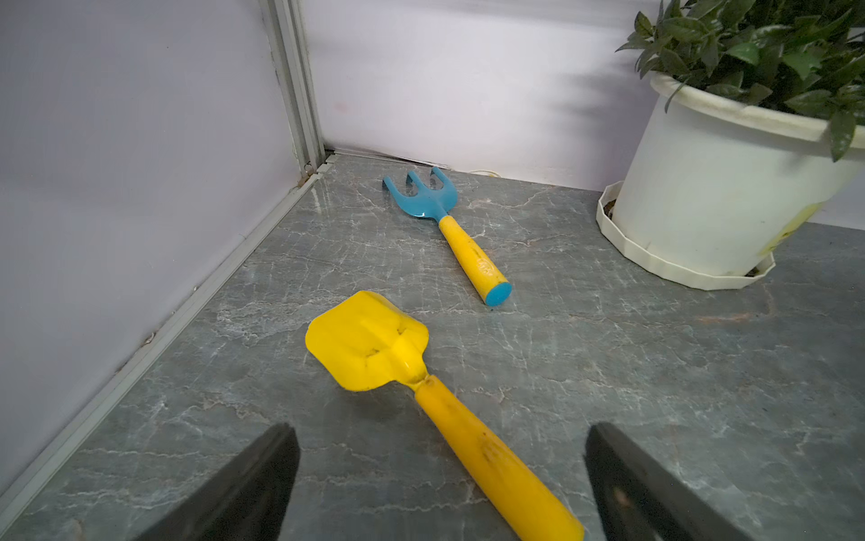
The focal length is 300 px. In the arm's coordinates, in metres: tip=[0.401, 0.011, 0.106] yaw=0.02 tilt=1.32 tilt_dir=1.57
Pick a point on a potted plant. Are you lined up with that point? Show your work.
Potted plant: at (752, 145)
Where the gripper would land if it went straight down: (425, 517)
Error right in the picture ≈ 0.215 m
Error up in the picture ≈ 0.166 m
Picture right, in the arm's axes = (cos(yaw), sin(yaw)) = (cos(0.02), sin(0.02)) = (1.000, 0.020)
Picture up, in the arm's axes = (-sin(yaw), cos(yaw)) = (-0.020, 1.000)
Move = error right * picture right + error up * picture up = 0.215 * (1.000, 0.020) + 0.166 * (-0.020, 1.000) = (0.212, 0.170) m
Target = tip + move = (0.401, 0.011) + (0.212, 0.170) = (0.613, 0.181) m
Distance to move = sqrt(0.212^2 + 0.170^2) = 0.272 m
Lined up (within 0.02 m)? 0.272 >= 0.02, so no
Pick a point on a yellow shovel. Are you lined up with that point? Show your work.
Yellow shovel: at (367, 342)
Where the gripper would land if it went straight down: (425, 517)
Error right in the picture ≈ -0.040 m
Error up in the picture ≈ 0.081 m
Picture right, in the arm's axes = (cos(yaw), sin(yaw)) = (cos(0.02), sin(0.02)) = (1.000, 0.020)
Picture up, in the arm's axes = (-sin(yaw), cos(yaw)) = (-0.020, 1.000)
Move = error right * picture right + error up * picture up = -0.040 * (1.000, 0.020) + 0.081 * (-0.020, 1.000) = (-0.042, 0.080) m
Target = tip + move = (0.401, 0.011) + (-0.042, 0.080) = (0.359, 0.091) m
Distance to move = sqrt((-0.042)^2 + 0.080^2) = 0.090 m
Lined up (within 0.02 m)? 0.090 >= 0.02, so no
